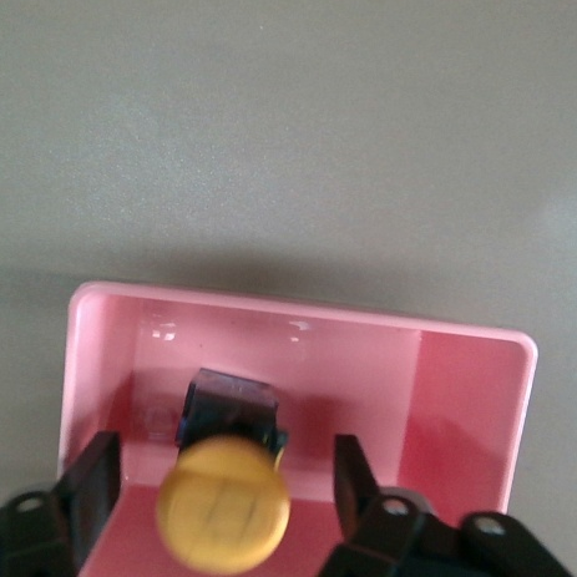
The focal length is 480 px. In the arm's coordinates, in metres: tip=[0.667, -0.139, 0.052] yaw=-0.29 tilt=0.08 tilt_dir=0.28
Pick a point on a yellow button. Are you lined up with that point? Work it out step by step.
Yellow button: at (223, 504)
Where the gripper would land: (230, 455)
Error right in the picture ≈ -0.003 m
Error up in the picture ≈ -0.001 m
Picture right, in the arm's axes = (cos(yaw), sin(yaw)) = (cos(-0.29), sin(-0.29)) = (0.958, -0.286)
Picture up, in the arm's axes = (-sin(yaw), cos(yaw)) = (0.286, 0.958)
Move = error right × picture right + error up × picture up = -0.003 × (0.958, -0.286) + (-0.001) × (0.286, 0.958) = (-0.003, 0.000) m
Target = tip + move = (0.667, -0.139) + (-0.003, 0.000) = (0.664, -0.139) m
Length of the move = √((-0.003)² + 0.000²) = 0.003 m
Lined up (within 0.02 m)? 0.003 < 0.02, so yes
